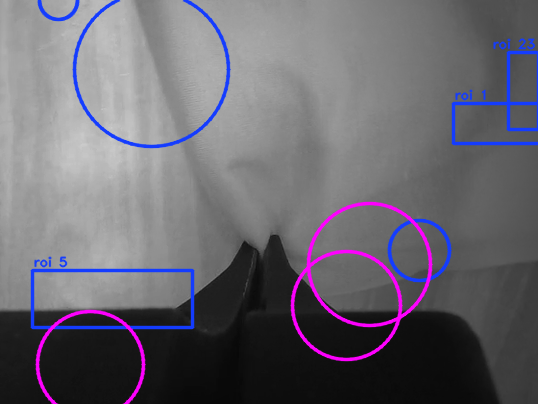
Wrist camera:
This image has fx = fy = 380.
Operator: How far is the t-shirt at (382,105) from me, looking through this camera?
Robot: 5.4 inches.
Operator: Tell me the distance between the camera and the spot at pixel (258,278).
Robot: 4.3 inches.
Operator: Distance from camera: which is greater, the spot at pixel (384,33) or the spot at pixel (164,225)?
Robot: The spot at pixel (164,225).
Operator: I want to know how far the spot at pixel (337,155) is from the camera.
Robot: 5.5 inches.
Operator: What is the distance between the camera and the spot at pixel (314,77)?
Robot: 5.2 inches.
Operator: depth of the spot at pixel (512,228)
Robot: 6.0 inches.
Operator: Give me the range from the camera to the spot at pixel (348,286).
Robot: 6.2 inches.
